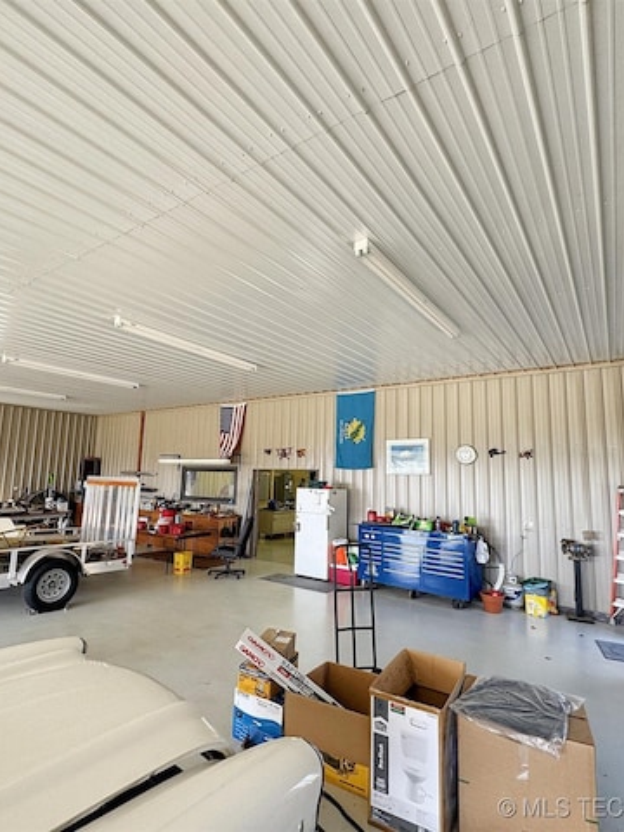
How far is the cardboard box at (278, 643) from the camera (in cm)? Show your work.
Opposite edges: (261, 632), (298, 659)
Actual span ≈ 31.2 cm
Span in pixels = √((298 − 261)² + (659 − 632)²) = 46 px
Focal length ≈ 450 px
Depth = focal length × actual span ÷ span in pixels = 450 × 31.2 ÷ 46 = 305.2 cm
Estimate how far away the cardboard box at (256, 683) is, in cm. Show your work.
Opposite edges: (236, 676), (284, 690)
Actual span ≈ 28.9 cm
Span in pixels = √((284 − 236)² + (690 − 676)²) = 50 px
Depth = focal length × actual span ÷ span in pixels = 450 × 28.9 ÷ 50 = 260.1 cm
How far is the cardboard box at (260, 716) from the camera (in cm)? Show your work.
Opposite edges: (254, 694), (255, 744)
Actual span ≈ 28.9 cm
Span in pixels = √((255 − 254)² + (744 − 694)²) = 50 px
Depth = focal length × actual span ÷ span in pixels = 450 × 28.9 ÷ 50 = 260.1 cm
